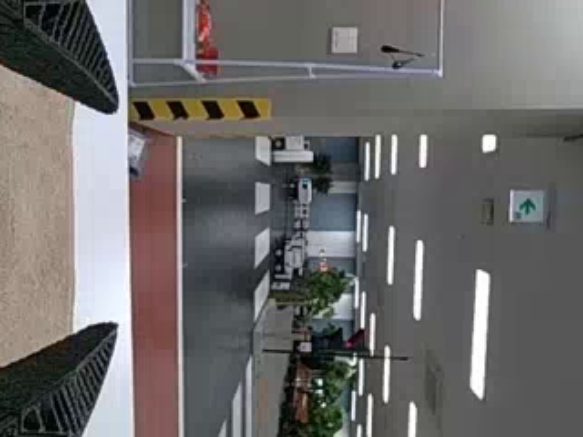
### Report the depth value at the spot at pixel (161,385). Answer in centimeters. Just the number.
291.7

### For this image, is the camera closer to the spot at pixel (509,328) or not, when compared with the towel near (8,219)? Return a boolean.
False

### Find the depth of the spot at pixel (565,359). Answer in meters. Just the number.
2.643

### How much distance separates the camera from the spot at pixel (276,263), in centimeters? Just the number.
979.2

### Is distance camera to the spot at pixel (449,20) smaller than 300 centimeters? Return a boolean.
True

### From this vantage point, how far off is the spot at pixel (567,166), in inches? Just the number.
105.2

